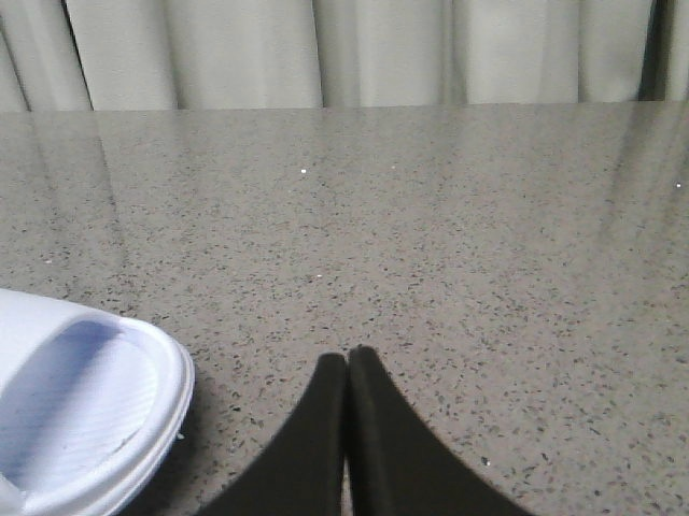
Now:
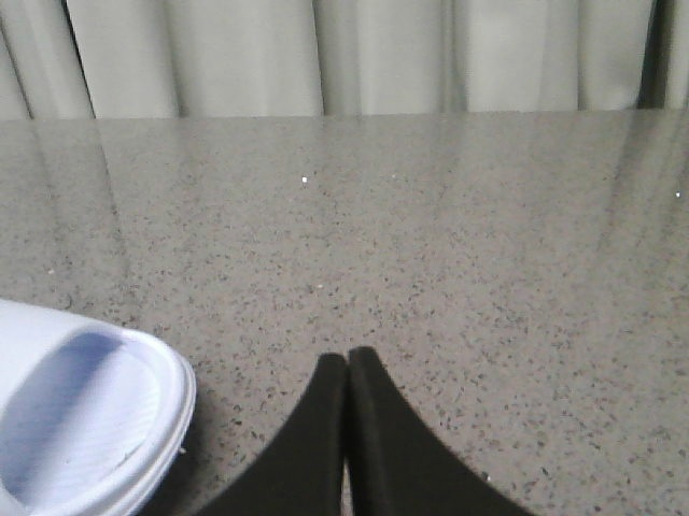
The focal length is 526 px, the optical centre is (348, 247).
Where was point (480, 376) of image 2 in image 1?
[480, 364]
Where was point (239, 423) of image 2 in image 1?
[238, 409]
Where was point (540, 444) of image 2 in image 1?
[540, 430]
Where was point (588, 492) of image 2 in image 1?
[588, 477]
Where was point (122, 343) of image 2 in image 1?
[120, 331]
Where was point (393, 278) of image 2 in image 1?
[392, 268]
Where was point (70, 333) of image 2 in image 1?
[68, 322]
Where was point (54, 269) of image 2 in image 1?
[52, 259]
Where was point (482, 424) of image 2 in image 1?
[482, 410]
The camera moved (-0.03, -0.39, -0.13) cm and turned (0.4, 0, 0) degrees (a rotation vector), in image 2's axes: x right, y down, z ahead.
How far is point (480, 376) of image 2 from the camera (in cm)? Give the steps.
Match in image 1: (480, 364)
Lens distortion: small
With the camera's turn undone = (480, 364) rotated by (-0.4, 0, 0) degrees = (480, 368)
Shift in y = 368 − 376 = -8 px, too small to triangulate
Estimated depth ≈ 22.0 cm
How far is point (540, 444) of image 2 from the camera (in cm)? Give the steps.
Match in image 1: (540, 430)
Lens distortion: small
With the camera's turn undone = (540, 430) rotated by (-0.4, 0, 0) degrees = (540, 434)
Shift in y = 434 − 444 = -10 px
Pixels from centre = 434 − 247 = 187 px
Depth = (focal length × move down − pixels from centre × move ahead) ÷ shift = (526 × (-0.39) − 187 × (-0.13)) ÷ (-10) = (-205.14 − (-24.31)) ÷ (-10) = -180.83 ÷ (-10) = 18.1 cm
